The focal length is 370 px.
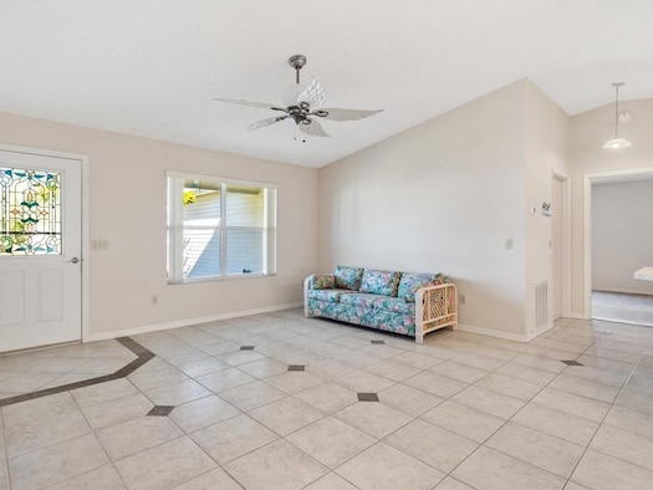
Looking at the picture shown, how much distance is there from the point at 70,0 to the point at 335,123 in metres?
3.21

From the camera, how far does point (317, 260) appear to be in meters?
6.94

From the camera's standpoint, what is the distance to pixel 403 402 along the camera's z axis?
282cm

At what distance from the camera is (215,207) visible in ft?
18.0

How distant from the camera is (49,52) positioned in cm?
280

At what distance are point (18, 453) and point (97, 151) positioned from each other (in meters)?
3.33

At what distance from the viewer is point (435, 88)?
4415 mm

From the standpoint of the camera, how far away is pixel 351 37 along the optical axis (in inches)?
126

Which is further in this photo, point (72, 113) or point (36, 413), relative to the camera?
point (72, 113)

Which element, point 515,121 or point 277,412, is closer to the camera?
point 277,412

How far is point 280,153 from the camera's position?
229 inches

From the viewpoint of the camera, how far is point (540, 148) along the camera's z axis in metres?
4.91

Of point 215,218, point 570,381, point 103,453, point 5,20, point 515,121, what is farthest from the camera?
point 215,218

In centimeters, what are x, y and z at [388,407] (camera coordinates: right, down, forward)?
(44, 117, 273)

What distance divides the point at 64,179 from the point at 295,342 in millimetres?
3206

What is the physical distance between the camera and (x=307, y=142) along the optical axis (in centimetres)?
548

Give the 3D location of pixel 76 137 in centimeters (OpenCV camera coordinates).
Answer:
(-287, -123, 407)

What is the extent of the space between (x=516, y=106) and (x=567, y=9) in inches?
54.2

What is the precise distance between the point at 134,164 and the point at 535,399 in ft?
15.7

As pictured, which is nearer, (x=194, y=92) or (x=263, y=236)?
(x=194, y=92)

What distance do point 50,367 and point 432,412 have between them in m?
3.41

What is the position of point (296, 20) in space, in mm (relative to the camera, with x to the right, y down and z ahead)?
(-239, -1743, 2879)

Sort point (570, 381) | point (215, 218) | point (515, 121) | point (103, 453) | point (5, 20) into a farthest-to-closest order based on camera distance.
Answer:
point (215, 218) → point (515, 121) → point (570, 381) → point (5, 20) → point (103, 453)
